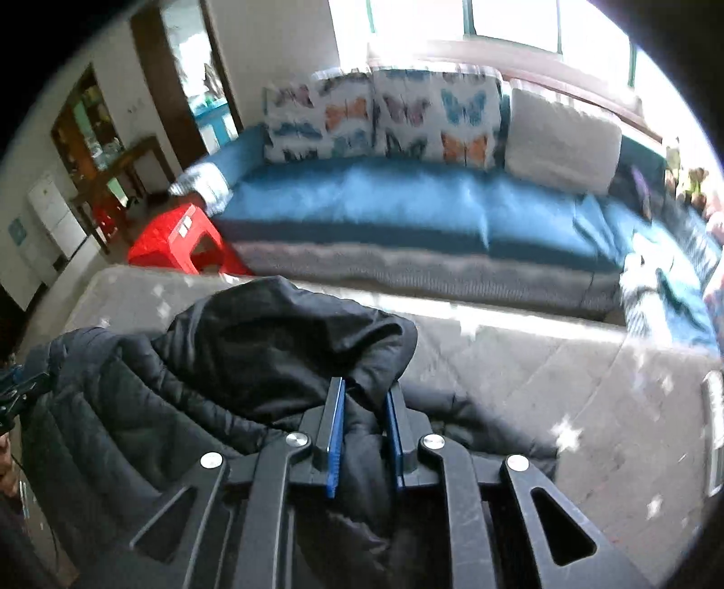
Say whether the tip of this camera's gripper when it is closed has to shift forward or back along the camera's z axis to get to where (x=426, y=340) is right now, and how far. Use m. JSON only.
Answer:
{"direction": "forward", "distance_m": 0.095}

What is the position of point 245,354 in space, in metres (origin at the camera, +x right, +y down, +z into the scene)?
(-0.067, 0.025, 0.152)

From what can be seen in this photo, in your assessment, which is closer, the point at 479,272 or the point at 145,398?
the point at 145,398

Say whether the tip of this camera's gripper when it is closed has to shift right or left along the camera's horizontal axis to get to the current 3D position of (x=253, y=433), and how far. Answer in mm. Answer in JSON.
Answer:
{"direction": "left", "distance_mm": 62}

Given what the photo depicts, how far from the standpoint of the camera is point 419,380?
204 mm

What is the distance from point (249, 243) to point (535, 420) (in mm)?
1109

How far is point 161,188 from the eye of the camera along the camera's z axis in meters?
2.083

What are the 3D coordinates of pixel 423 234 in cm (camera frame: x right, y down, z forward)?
(19.1, -23.6, 83.4)

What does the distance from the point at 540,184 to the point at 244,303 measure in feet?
3.968

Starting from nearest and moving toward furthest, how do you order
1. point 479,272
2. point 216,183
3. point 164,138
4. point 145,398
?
point 145,398 < point 479,272 < point 216,183 < point 164,138

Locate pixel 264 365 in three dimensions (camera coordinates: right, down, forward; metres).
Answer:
(-0.055, 0.030, 0.148)

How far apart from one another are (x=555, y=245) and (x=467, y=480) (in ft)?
2.880

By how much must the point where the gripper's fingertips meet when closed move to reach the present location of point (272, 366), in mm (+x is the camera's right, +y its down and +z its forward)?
(-50, -6, 18)

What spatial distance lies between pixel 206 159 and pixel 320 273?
2.770 feet

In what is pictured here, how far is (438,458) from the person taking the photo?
0.230 ft

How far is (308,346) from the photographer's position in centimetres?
14.9

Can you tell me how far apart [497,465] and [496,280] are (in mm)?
873

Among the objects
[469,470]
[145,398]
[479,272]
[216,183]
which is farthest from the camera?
[216,183]

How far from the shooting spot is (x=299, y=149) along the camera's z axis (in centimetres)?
122.0

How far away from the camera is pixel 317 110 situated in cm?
109.4

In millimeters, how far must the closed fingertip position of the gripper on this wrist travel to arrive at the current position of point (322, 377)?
28

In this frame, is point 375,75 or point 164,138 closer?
point 375,75

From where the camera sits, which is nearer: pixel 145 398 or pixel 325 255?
pixel 145 398

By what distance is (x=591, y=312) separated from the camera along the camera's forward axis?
73.8 centimetres

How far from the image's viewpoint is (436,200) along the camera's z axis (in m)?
0.874

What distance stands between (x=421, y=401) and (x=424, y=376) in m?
0.051

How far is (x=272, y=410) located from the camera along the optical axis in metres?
0.142
